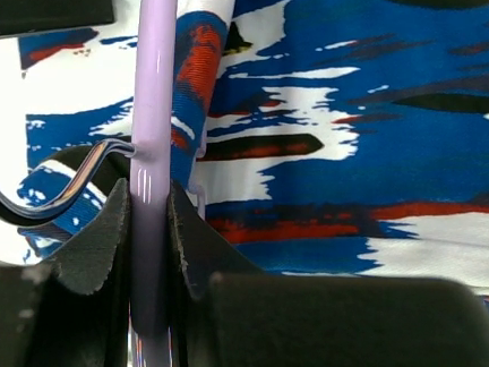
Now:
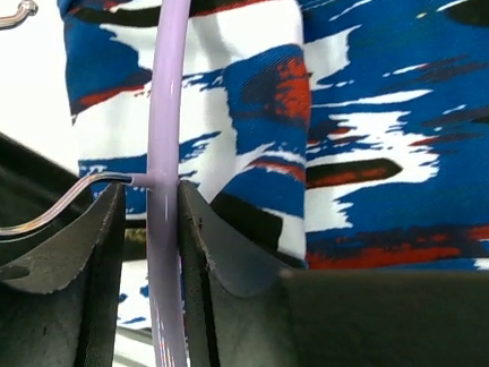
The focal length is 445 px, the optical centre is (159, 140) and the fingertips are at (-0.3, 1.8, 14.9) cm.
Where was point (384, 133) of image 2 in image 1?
[311, 108]
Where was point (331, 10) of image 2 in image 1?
out of view
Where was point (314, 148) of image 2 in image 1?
[245, 120]
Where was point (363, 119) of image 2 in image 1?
[294, 93]
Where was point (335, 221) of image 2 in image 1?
[257, 192]
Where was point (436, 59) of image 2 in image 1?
[365, 36]
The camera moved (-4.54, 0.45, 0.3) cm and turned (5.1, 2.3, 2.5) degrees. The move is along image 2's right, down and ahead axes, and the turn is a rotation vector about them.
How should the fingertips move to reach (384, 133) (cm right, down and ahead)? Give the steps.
In image 1: (311, 108)
Lens distortion: small
With the camera's turn undone = (311, 108) rotated by (-5.1, -2.3, -2.5) degrees = (290, 142)
Disparity in x = 290 − 384 = -94 px
Pixels from centre = 290 − 159 = 131 px
Depth = (focal length × move right − pixels from centre × move ahead) / disparity = (445 × (-4.54) − 131 × 0.3) / (-94) = (-2020.3 − 39.3) / (-94) = -2059.6 / (-94) = 21.9 cm
Right of the camera = (x − centre x) × depth / focal length = (384 − 159) × 21.9 / 445 = 11.1 cm
Down from the camera = (y − centre y) × depth / focal length = (133 − 140) × 21.9 / 445 = -0.3 cm
From the fingertips = (right, down, depth) − fingertips = (11.1, -0.3, 21.9) − (-0.3, 1.8, 14.9) = (11.4, -2.1, 7.0) cm
Between the fingers? no
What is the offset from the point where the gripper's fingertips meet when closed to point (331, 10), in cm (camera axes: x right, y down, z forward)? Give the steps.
In image 1: out of view, so can't triangulate
Depth ≈ 23.1 cm
Right of the camera = (x − centre x) × depth / focal length = (331 − 159) × 23.1 / 445 = 8.9 cm
Down from the camera = (y − centre y) × depth / focal length = (10 − 140) × 23.1 / 445 = -6.7 cm
From the fingertips = (right, down, depth) − fingertips = (8.9, -6.7, 23.1) − (-0.3, 1.8, 14.9) = (9.2, -8.5, 8.2) cm
Between the fingers? no
